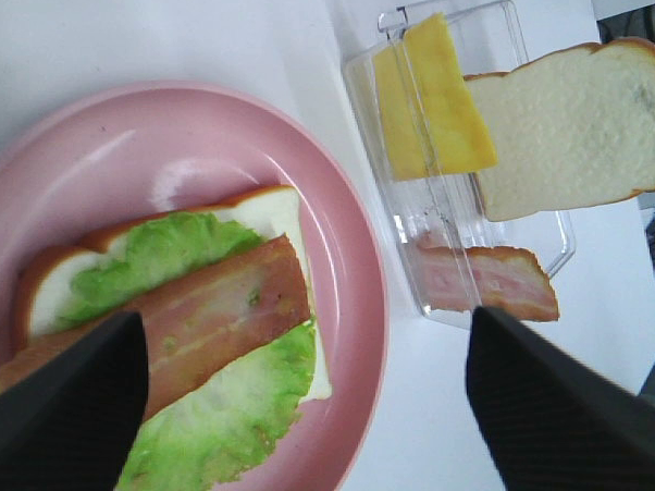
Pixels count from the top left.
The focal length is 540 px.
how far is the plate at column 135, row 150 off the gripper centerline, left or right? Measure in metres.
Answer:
left 0.071 metres
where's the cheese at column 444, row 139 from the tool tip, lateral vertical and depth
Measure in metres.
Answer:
right 0.076 metres, up 0.004 metres and forward 0.177 metres
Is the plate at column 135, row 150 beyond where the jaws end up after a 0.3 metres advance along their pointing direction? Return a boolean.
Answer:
false
